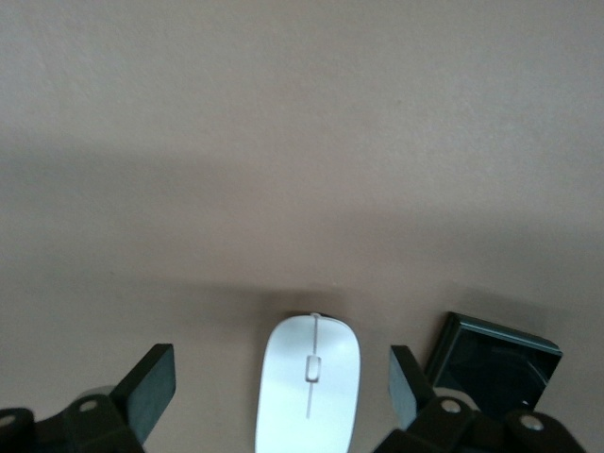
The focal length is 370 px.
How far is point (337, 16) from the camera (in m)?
0.185
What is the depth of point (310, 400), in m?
0.198
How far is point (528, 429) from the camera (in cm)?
9.5
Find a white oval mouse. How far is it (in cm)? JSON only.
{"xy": [311, 368], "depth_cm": 19.6}
